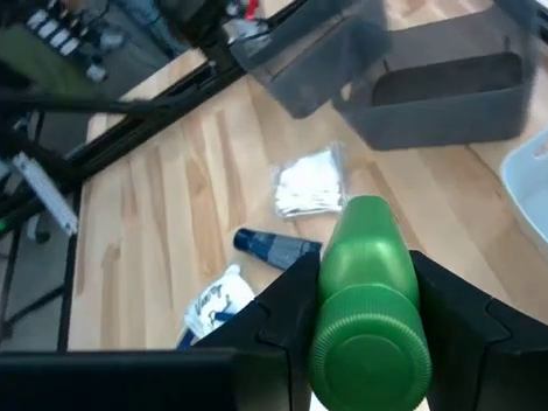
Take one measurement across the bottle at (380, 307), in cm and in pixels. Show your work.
Actual size ~ 2.1 cm
Edges: (320, 307), (419, 307)
Apparent size = 419 - 320 = 99 px
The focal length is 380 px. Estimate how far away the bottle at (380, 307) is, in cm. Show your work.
Depth = focal length * actual size / apparent size = 380 * 2.1 / 99 = 8.1 cm
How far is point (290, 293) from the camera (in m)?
0.08
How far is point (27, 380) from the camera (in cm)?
3.5
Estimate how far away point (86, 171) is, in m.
0.69
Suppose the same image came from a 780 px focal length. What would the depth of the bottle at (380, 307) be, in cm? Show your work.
Depth = focal length * actual size / apparent size = 780 * 2.1 / 99 = 16.5 cm
